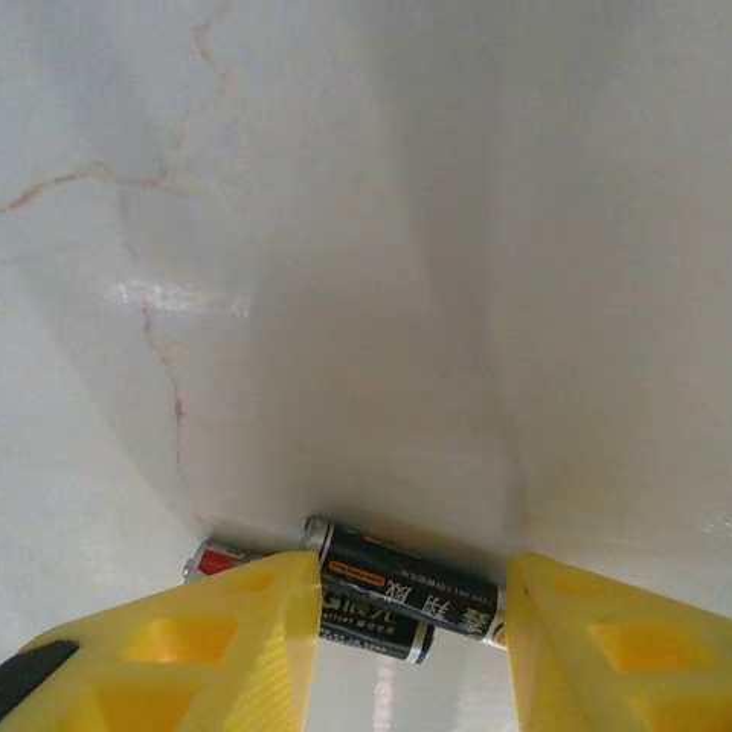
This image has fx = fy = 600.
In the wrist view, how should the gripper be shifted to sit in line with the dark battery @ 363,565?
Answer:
left: 0.008 meters / up: 0.001 meters
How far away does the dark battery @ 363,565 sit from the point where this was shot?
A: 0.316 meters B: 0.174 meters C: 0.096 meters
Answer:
C
